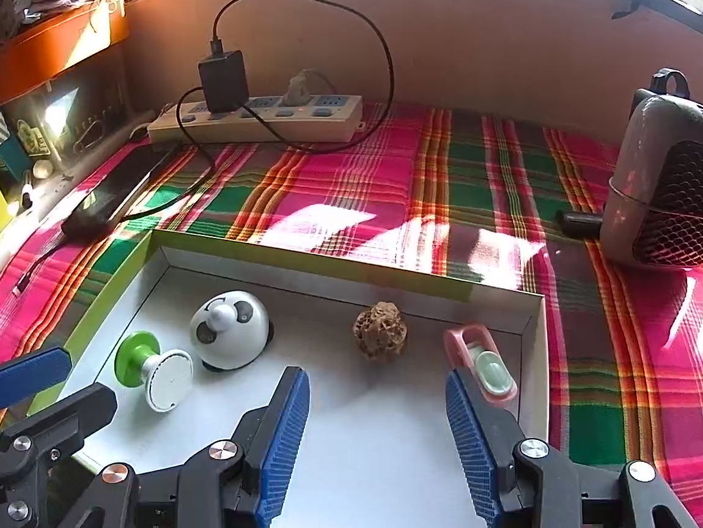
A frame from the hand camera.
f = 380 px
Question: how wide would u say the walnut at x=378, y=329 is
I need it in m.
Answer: approximately 0.025 metres

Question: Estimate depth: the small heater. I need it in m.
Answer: approximately 0.169 metres

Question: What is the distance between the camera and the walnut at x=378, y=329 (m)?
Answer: approximately 0.171 metres

